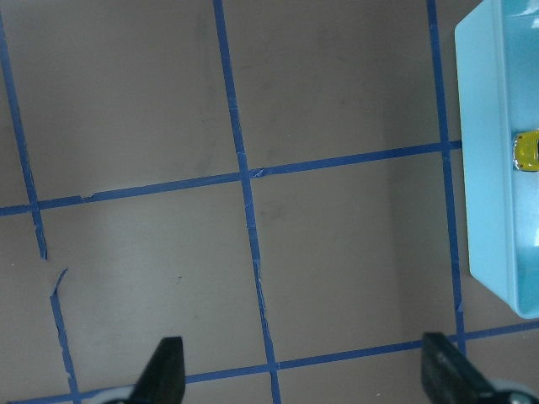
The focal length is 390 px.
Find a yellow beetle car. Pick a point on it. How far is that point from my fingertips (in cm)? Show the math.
Where the fingertips would meet: at (300, 343), depth ≈ 16.0 cm
Yellow beetle car: at (527, 151), depth ≈ 43.4 cm
Ahead = object depth − fingertip depth = 43.4 − 16.0 = 27.4 cm
Right of the fingertips ≈ 27.4 cm
Down from the fingertips ≈ -11.4 cm
Total distance = √(ahead² + right² + down²) = √(27.4² + 27.4² + (-11.4)²) = 40.4 cm
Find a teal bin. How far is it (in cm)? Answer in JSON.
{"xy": [482, 168], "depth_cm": 41.5}
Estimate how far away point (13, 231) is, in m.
0.455
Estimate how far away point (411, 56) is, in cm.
44.4
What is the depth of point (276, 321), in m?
0.479
